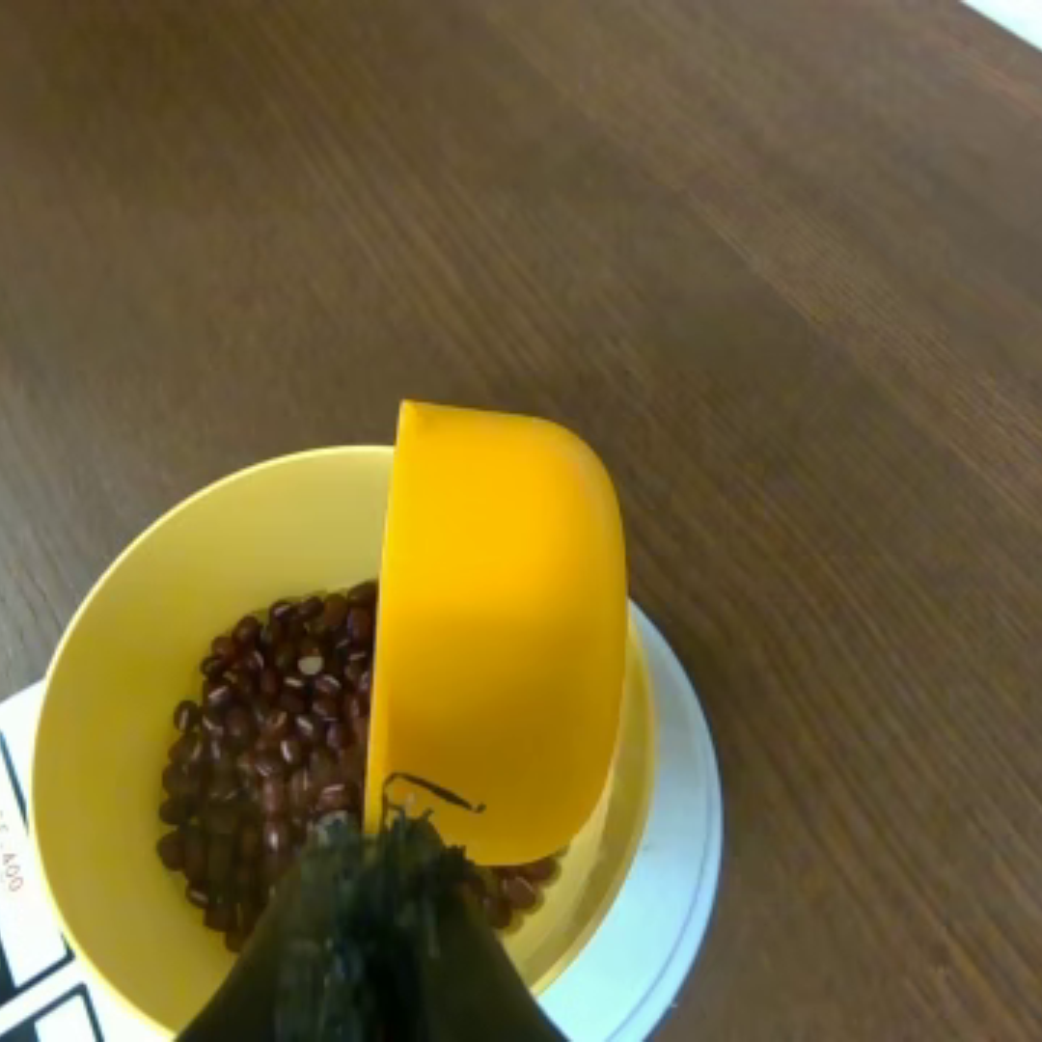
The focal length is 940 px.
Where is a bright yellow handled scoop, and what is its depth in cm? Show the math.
Pixel: (499, 632)
Endpoints: (483, 863), (518, 419)
Size in pixels = √((518 - 483)² + (863 - 419)²) = 445 px
Physical size ≈ 6.0 cm
Distance = focal length × physical size / size in pixels = 940 × 6.0 / 445 = 12.7 cm
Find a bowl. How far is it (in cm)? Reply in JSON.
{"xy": [267, 536], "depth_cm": 21.7}
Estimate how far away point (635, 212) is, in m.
0.340
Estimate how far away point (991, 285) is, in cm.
30.1
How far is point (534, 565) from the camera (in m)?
0.121
